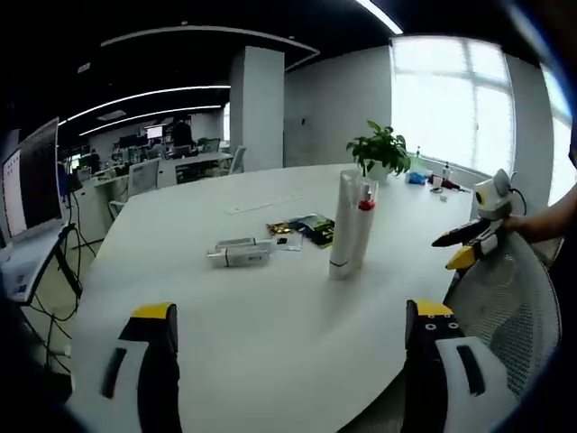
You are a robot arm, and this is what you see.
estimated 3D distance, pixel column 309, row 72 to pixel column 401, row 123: 2.24 m
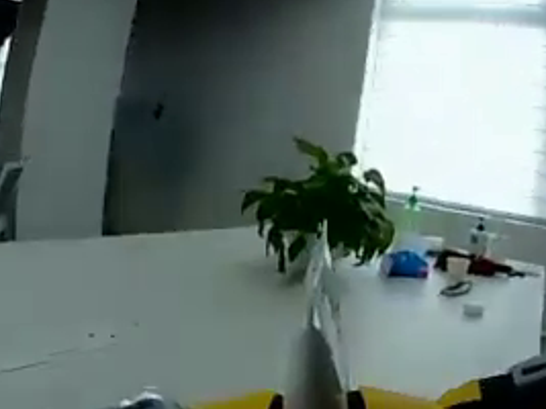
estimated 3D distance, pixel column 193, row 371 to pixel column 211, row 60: 3.22 m
